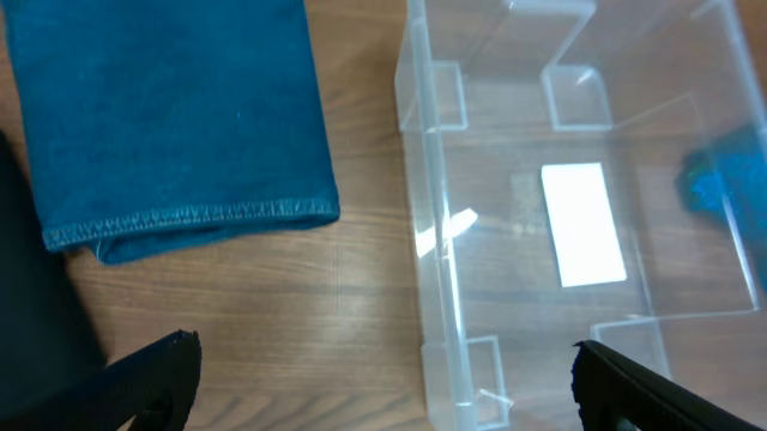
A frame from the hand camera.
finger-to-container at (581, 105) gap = 433 millimetres
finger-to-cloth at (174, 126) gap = 277 millimetres
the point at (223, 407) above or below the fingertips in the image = below
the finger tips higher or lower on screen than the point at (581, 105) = lower
